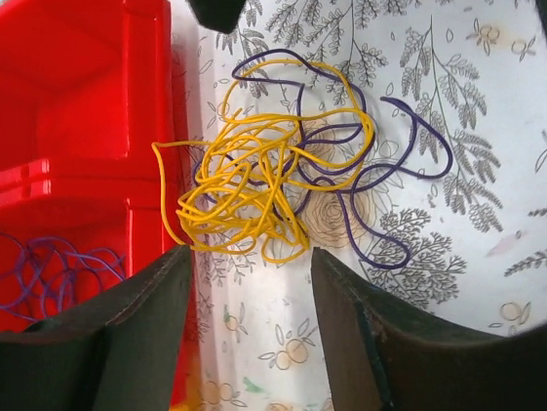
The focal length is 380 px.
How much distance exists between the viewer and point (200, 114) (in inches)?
9.84

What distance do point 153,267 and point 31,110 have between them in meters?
0.282

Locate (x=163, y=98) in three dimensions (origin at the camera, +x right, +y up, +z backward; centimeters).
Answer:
(-6.6, 6.4, -22.4)

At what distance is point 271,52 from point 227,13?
0.116 metres

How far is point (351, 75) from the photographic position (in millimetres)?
211

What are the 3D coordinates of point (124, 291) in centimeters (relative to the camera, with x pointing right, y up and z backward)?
(-3.8, -2.2, -9.5)

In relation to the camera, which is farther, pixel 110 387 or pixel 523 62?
pixel 523 62

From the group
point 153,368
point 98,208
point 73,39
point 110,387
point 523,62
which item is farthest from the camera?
point 73,39

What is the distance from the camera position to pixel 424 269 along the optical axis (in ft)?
0.605

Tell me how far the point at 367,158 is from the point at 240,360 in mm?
133

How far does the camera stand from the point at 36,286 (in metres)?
0.285

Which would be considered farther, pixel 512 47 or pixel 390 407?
pixel 512 47

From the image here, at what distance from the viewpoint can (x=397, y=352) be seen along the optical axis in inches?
2.55

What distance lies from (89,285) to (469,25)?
0.918 ft

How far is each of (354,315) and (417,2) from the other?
0.181 metres

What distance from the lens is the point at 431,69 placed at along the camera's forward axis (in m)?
0.195

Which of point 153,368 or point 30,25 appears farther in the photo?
point 30,25

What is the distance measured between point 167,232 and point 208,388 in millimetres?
96

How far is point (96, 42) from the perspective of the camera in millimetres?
258

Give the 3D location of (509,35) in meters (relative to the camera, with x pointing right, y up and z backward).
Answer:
(0.110, 0.079, -0.183)

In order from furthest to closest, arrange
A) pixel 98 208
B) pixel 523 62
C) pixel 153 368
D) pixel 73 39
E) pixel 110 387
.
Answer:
1. pixel 73 39
2. pixel 98 208
3. pixel 523 62
4. pixel 153 368
5. pixel 110 387

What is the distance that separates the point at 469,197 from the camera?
0.181 metres

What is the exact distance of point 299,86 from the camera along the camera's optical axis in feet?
0.732
